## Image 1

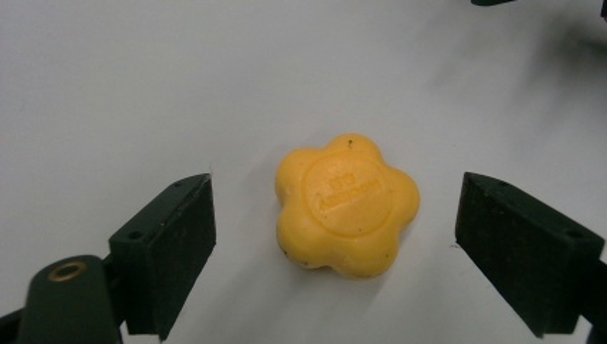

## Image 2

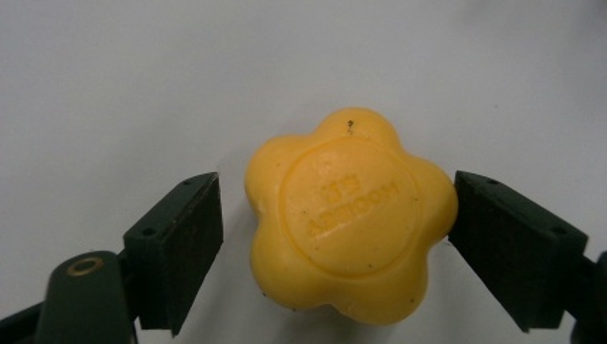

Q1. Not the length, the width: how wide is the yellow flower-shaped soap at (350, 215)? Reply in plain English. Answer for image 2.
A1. The width across the yellow flower-shaped soap at (350, 215) works out to 60 millimeters.

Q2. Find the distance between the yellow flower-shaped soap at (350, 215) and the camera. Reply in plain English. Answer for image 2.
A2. The yellow flower-shaped soap at (350, 215) appears at a camera distance of 84 millimeters.

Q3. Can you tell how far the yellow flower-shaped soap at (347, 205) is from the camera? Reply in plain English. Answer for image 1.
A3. The distance between the lens and the yellow flower-shaped soap at (347, 205) is 125 millimeters.

